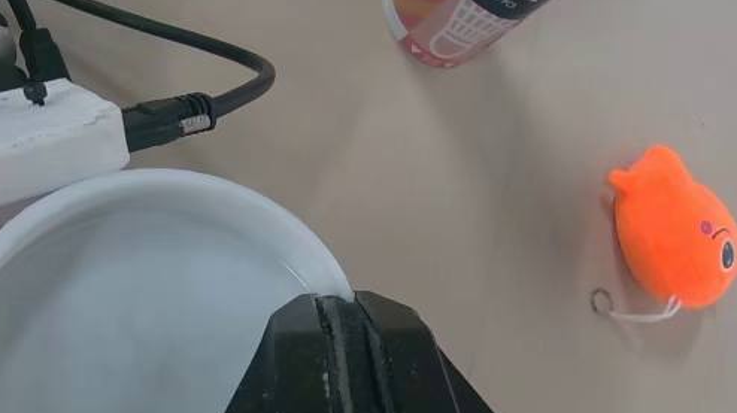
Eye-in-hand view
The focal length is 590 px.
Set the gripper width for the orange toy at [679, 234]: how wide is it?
I'd estimate 6.7 cm.
